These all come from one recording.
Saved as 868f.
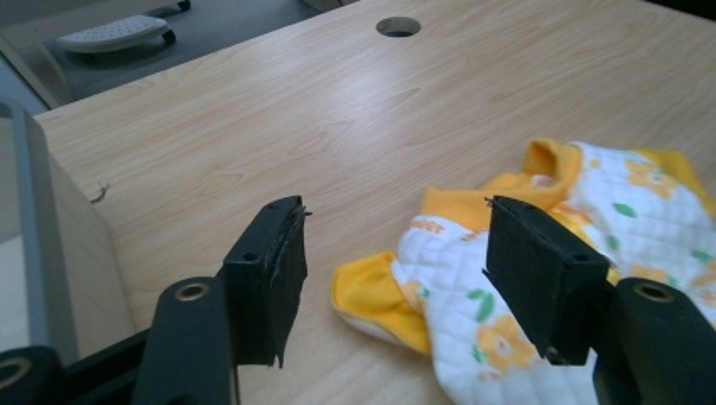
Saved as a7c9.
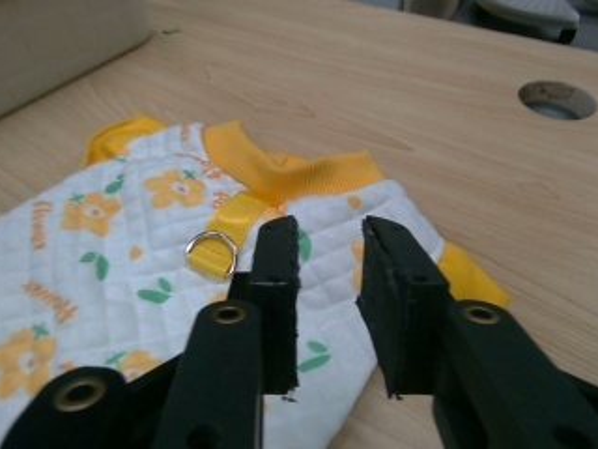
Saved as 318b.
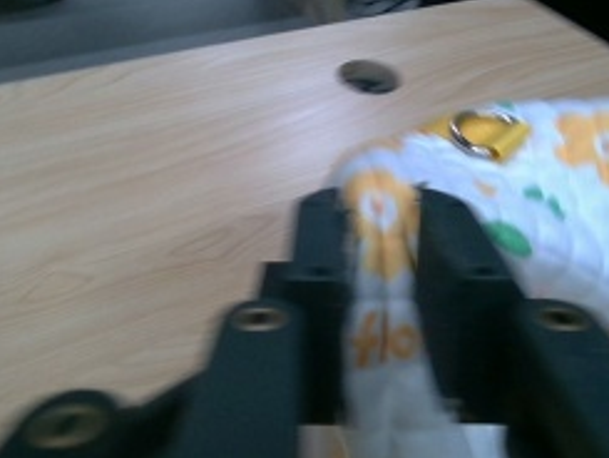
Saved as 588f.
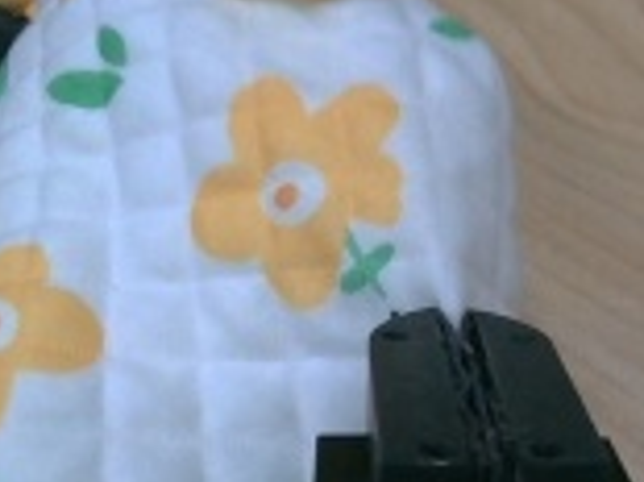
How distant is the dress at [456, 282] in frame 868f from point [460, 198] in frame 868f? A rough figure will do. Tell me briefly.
roughly 6 cm
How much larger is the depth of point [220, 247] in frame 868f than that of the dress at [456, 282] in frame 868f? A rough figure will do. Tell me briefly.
Roughly 6 cm.
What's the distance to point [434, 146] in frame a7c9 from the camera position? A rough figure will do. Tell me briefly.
About 25 cm.
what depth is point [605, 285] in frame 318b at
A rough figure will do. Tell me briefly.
Depth: 13 cm.
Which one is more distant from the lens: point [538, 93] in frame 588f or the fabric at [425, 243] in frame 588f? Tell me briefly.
Looks like point [538, 93] in frame 588f.
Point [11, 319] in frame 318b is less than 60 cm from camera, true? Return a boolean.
true
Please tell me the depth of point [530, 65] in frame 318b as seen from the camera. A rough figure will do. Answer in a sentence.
I'd say 45 cm.
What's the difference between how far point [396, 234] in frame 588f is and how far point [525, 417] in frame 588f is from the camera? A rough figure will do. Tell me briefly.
Just about 3 cm.
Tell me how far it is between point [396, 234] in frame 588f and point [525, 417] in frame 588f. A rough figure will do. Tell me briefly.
Estimated: 4 cm.
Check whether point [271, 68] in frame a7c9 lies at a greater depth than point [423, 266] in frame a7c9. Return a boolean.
true
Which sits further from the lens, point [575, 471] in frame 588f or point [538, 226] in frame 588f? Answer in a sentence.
It would be point [538, 226] in frame 588f.
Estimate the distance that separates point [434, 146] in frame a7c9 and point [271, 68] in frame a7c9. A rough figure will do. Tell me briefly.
Somewhere around 15 cm.
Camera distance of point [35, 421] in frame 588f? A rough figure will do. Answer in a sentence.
I'd estimate 9 cm.
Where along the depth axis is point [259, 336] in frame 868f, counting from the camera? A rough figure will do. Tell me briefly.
Approximately 7 cm.
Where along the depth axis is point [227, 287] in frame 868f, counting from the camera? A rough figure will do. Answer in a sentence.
The depth is 7 cm.
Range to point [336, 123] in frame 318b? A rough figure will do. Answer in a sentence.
I'd say 37 cm.
